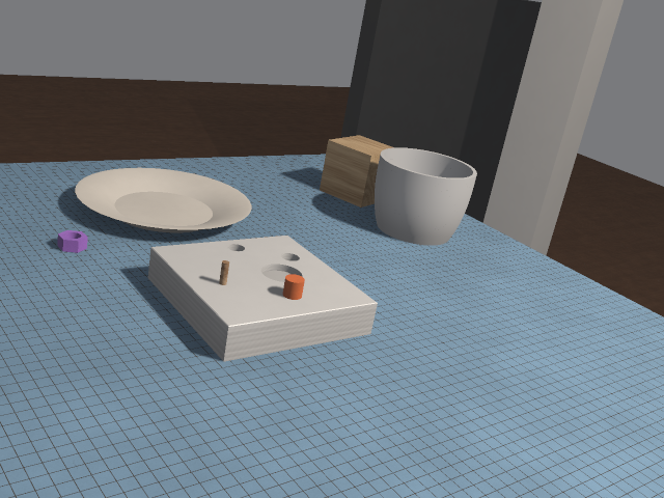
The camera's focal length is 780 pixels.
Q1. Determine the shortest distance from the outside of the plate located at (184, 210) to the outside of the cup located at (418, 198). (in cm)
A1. 12.4 cm

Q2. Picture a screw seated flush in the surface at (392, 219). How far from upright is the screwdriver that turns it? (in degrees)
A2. 76 deg

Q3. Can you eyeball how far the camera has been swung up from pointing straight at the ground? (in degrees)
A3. 68 deg

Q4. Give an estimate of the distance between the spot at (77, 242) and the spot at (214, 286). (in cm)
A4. 13.6 cm

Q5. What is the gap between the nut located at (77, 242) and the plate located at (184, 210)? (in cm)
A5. 2.9 cm

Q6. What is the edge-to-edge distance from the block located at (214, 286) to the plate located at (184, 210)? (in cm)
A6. 4.5 cm

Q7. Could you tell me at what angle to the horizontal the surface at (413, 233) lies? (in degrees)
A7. 72 deg

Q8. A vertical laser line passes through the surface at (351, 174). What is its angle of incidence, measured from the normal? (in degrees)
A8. 90 deg

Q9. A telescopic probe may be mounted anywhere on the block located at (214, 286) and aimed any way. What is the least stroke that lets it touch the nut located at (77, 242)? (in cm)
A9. 6.4 cm

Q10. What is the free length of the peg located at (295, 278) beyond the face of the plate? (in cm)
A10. 1.3 cm

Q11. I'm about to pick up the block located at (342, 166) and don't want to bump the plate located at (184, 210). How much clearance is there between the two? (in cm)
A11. 12.2 cm

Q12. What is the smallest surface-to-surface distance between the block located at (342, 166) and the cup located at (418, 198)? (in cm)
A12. 2.1 cm

